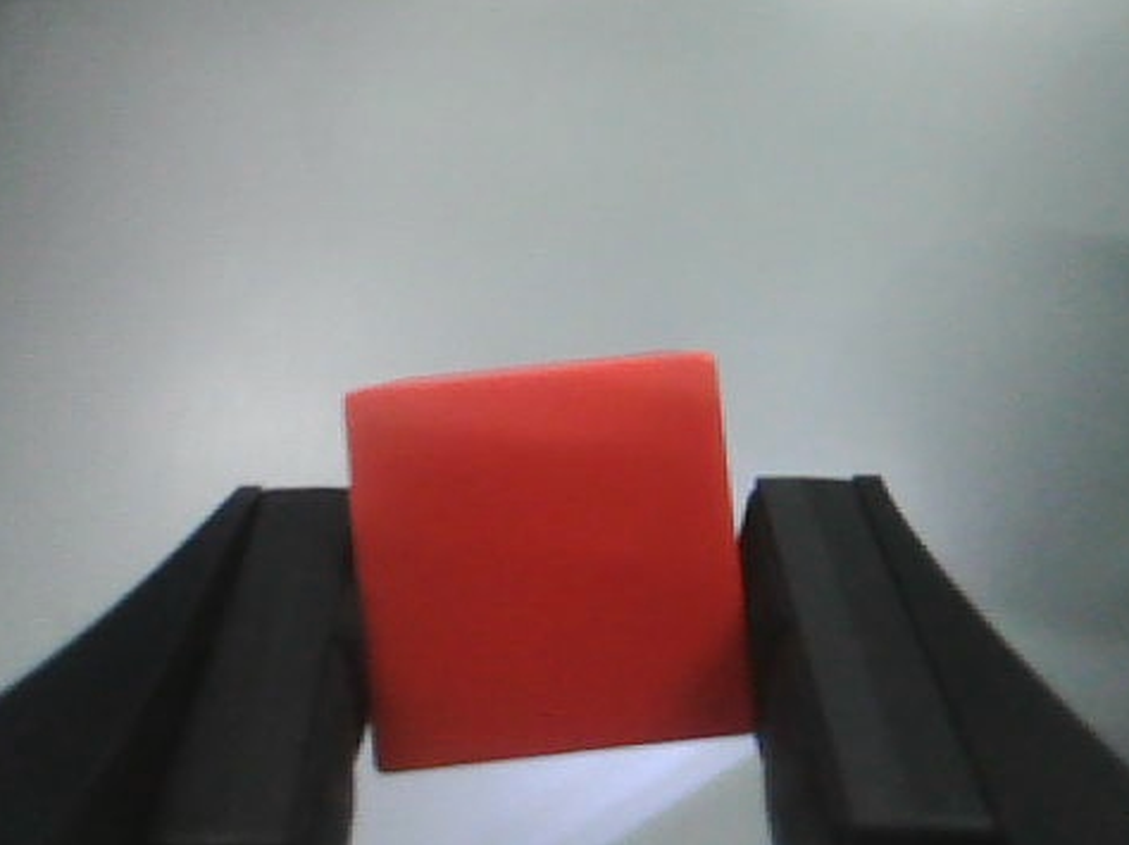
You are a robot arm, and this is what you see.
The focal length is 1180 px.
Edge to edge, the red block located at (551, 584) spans 3.6 centimetres.
